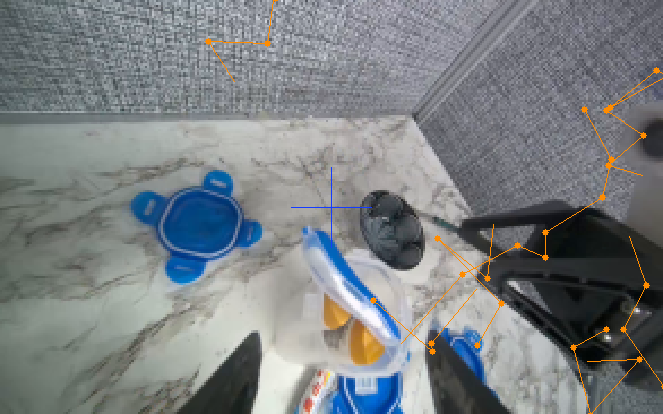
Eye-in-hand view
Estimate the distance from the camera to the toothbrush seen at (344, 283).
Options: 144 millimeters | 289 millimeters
144 millimeters

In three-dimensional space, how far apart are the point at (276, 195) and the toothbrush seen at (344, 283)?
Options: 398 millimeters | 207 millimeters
207 millimeters

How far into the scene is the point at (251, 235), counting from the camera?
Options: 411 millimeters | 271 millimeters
271 millimeters

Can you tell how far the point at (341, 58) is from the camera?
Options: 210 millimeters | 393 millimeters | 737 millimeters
393 millimeters

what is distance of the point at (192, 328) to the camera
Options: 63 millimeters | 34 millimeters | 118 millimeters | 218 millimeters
218 millimeters

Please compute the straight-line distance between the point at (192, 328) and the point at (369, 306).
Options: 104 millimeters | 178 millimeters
178 millimeters

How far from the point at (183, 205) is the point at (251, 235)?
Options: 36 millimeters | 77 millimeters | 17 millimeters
77 millimeters

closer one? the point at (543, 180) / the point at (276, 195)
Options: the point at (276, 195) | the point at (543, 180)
the point at (276, 195)

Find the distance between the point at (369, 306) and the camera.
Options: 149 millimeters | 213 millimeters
149 millimeters

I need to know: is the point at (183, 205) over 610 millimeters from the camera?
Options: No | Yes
No

